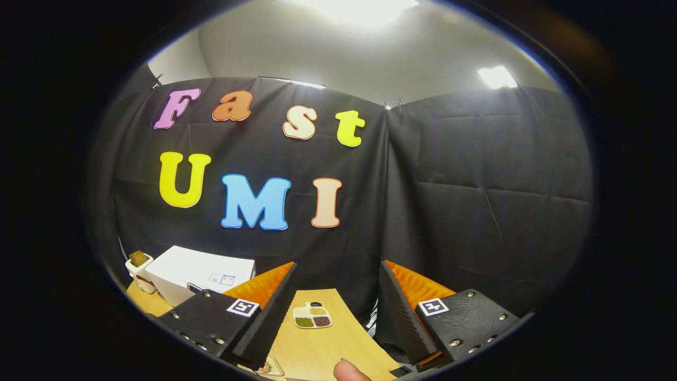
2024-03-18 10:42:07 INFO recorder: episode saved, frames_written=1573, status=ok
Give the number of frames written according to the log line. 1573 frames
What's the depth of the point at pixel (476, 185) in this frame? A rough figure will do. 21 inches
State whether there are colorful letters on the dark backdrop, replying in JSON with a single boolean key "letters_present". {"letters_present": true}
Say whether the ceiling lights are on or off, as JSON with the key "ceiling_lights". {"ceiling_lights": "on"}
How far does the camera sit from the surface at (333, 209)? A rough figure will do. 36 inches
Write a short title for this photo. Fisheye view of a gripper over a table
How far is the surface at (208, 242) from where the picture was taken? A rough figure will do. 24 inches
